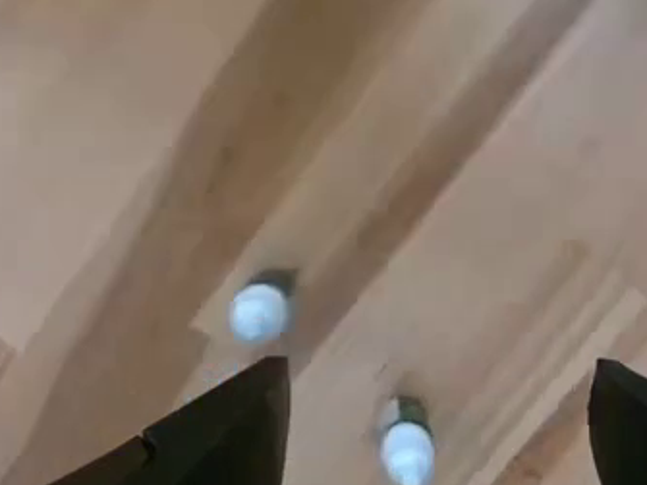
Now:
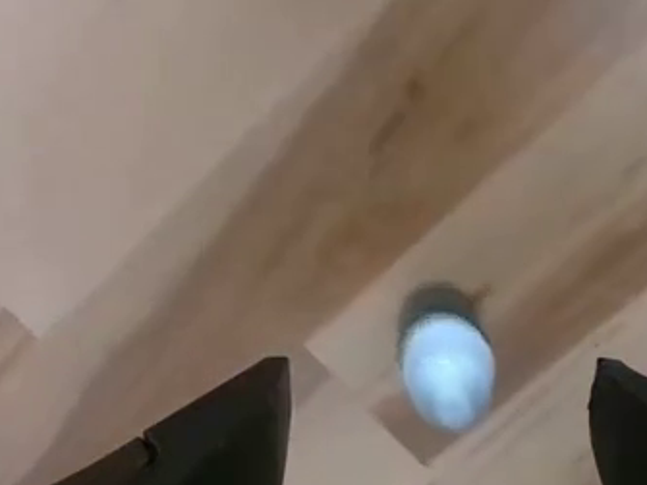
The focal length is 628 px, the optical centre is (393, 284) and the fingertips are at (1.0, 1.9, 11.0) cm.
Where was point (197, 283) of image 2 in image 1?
[116, 296]
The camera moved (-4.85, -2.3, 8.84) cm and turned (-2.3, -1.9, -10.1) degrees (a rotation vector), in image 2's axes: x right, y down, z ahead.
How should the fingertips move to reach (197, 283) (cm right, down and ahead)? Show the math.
Match in image 1: (116, 296)
Lens distortion: small
Without the rotation = (116, 296) rotated by (2.3, 1.9, 10.1) degrees = (144, 225)
Parallax in y = 225 - 283 = -58 px
Pixels from centre = 225 - 284 = -59 px
Depth = (focal length · move down - pixels from centre · move ahead) / parallax = (628 · (-2.3) - (-59) · 8.84) / (-58) = (-1444.4 - (-521.56)) / (-58) = -922.84 / (-58) = 15.9 cm
Right of the camera = (x - centre x) · depth / focal length = (197 - 393) · 15.9 / 628 = -5.0 cm
Down from the camera = (y - centre y) · depth / focal length = (283 - 284) · 15.9 / 628 = 0.0 cm
Offset = (right, down, depth) - fingertips = (-5.0, 0.0, 15.9) - (1.0, 1.9, 11.0) = (-6.0, -1.9, 4.9) cm
Would closing now pinch that exact spot? no
